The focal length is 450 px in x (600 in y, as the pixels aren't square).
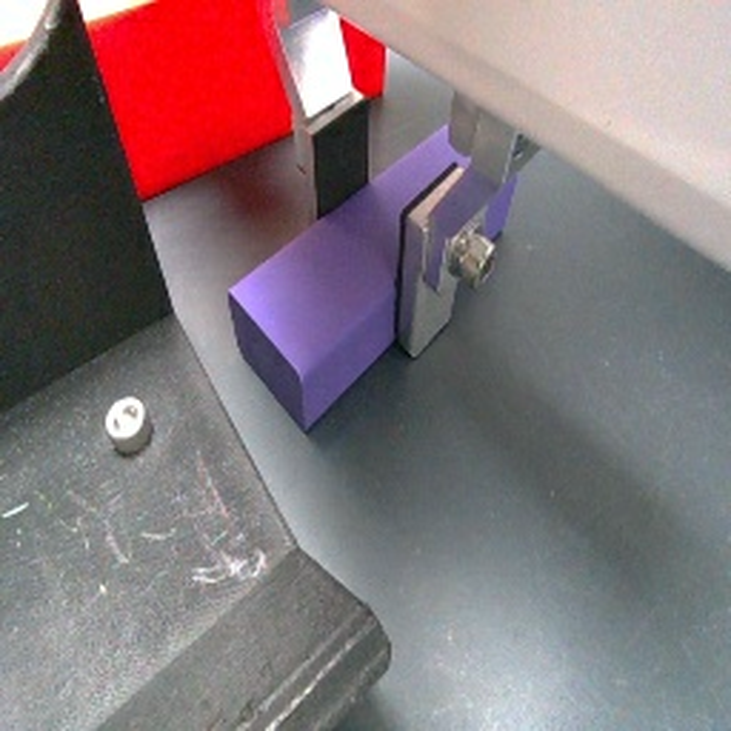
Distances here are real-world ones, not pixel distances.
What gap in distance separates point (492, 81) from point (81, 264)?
0.331 feet

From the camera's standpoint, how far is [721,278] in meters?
0.160

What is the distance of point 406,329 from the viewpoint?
0.136m

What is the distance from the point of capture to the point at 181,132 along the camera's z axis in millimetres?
169

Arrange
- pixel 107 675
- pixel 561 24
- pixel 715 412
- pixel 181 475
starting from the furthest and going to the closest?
pixel 715 412
pixel 181 475
pixel 107 675
pixel 561 24

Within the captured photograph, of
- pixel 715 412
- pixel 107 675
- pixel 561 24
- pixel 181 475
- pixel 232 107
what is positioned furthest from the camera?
pixel 232 107

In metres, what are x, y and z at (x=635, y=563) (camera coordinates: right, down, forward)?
(0.069, 0.037, 0.109)

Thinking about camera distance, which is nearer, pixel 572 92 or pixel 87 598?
pixel 572 92

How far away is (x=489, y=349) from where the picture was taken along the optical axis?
14.1 cm

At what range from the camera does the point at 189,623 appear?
94 mm

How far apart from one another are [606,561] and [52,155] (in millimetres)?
147

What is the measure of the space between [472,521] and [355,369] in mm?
46

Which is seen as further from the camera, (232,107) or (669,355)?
(232,107)

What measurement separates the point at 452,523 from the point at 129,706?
0.250 ft

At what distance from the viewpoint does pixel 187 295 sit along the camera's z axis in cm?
15.0

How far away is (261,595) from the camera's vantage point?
0.092 meters

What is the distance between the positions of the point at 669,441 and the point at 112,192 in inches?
6.22

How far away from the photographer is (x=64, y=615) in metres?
0.094

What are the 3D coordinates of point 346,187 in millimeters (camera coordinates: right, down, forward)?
(-3, -46, 152)

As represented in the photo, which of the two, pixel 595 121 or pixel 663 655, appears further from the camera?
pixel 663 655

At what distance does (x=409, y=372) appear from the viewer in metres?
0.137

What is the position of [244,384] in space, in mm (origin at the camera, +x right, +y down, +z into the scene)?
(-34, 4, 133)

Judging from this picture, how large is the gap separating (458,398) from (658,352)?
69mm
